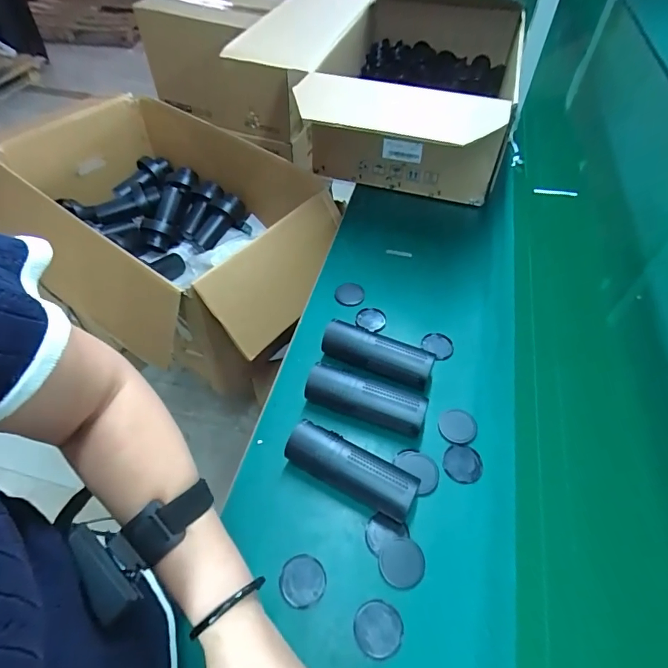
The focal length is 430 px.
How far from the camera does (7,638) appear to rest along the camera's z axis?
5.93 inches

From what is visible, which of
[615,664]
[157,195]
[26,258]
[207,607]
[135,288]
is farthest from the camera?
[157,195]

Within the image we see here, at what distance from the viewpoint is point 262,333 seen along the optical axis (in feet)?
2.572

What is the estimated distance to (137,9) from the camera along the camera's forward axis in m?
1.710

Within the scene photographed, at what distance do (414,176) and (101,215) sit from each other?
0.790 metres

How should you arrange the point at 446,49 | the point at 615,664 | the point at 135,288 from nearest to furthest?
the point at 615,664 → the point at 135,288 → the point at 446,49

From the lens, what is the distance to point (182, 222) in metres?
1.141

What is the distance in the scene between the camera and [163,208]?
3.478ft

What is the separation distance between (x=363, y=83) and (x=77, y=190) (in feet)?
2.660

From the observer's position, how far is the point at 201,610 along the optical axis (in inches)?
11.82

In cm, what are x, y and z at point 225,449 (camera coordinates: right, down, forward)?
(-36.6, 38.8, 143.4)

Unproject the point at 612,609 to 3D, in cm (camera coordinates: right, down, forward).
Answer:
(36.2, 35.9, 55.3)

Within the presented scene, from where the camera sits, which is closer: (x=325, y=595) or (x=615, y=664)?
(x=325, y=595)

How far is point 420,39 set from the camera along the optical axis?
1219 mm

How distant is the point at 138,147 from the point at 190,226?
0.994ft

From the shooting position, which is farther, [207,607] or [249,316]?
[249,316]

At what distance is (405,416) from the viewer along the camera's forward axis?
22.01 inches

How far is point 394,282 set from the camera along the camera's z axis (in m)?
0.777

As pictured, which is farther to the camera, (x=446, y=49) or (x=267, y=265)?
(x=446, y=49)

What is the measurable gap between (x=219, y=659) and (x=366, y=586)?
0.227m

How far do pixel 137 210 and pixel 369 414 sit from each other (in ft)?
2.799

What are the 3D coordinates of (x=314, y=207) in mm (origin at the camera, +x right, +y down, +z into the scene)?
(-38, -252, 849)

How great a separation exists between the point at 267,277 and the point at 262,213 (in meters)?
0.654
